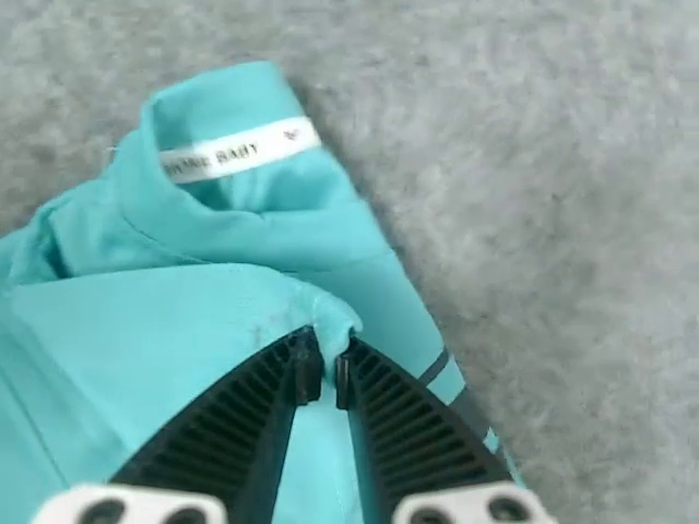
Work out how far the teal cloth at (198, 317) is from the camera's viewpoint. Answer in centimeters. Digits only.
15.4

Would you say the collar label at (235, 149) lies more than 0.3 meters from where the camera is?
no

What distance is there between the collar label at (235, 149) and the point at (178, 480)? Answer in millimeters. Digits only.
103

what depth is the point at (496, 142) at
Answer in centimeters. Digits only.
18.2

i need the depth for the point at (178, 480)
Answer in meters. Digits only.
0.081

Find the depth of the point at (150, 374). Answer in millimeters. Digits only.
155

